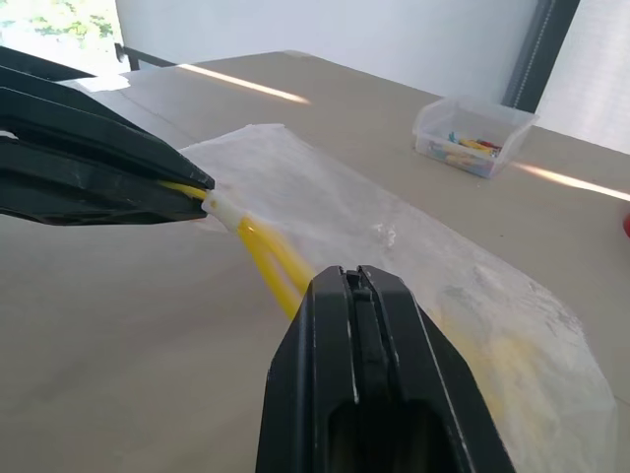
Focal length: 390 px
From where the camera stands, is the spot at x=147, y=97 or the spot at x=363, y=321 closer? spot at x=363, y=321
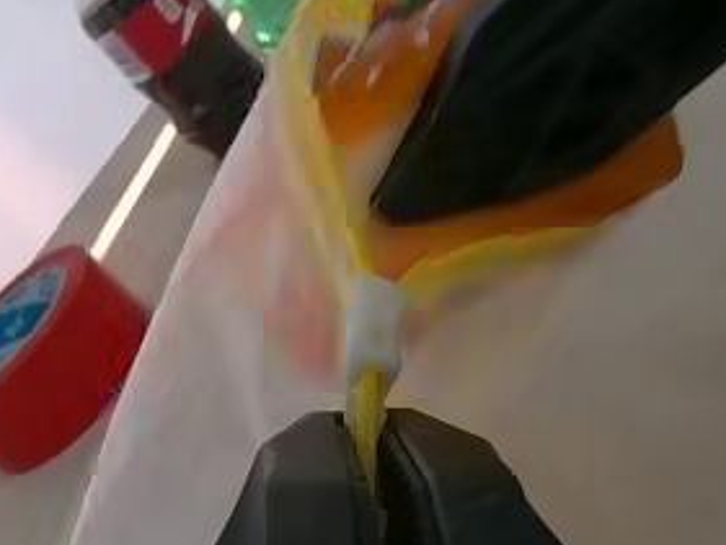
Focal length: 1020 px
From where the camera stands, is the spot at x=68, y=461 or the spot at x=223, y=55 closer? spot at x=68, y=461
